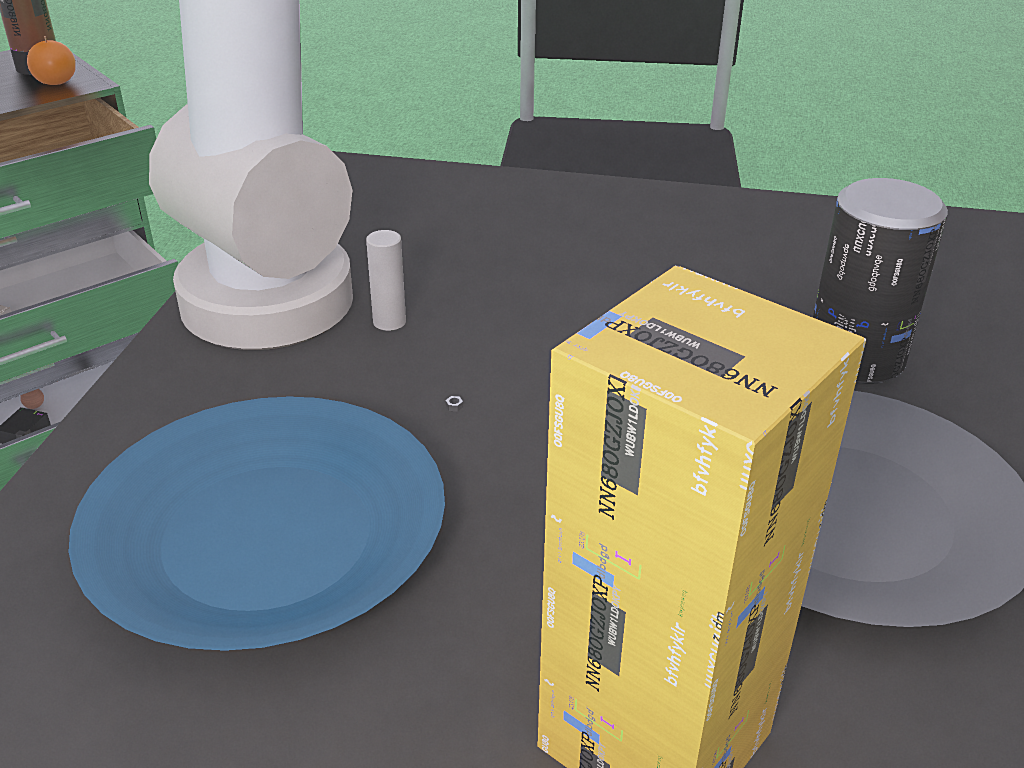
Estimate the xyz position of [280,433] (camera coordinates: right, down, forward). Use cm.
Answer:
(-14.0, 3.0, 64.1)

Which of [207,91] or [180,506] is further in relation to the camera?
[207,91]

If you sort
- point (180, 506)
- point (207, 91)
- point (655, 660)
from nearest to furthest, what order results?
point (655, 660) → point (180, 506) → point (207, 91)

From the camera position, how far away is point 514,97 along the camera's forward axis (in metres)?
3.481

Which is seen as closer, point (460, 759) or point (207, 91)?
point (460, 759)

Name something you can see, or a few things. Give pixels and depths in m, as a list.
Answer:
- box [683, 520]: 0.348 m
- can [880, 269]: 0.654 m

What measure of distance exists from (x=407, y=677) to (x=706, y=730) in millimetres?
168

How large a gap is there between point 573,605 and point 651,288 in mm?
126

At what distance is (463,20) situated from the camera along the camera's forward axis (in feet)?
13.554

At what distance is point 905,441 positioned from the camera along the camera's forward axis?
64.4 centimetres

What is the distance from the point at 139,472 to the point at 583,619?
1.017ft

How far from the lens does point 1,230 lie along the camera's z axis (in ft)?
5.277

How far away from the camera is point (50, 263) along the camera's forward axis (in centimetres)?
201.1

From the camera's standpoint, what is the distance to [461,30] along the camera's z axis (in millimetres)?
4032

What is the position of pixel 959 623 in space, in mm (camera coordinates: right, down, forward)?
(228, 122, 541)

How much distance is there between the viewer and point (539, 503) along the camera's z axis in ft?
2.007

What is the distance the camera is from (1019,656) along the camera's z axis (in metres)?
0.524

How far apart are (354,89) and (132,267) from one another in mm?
1681
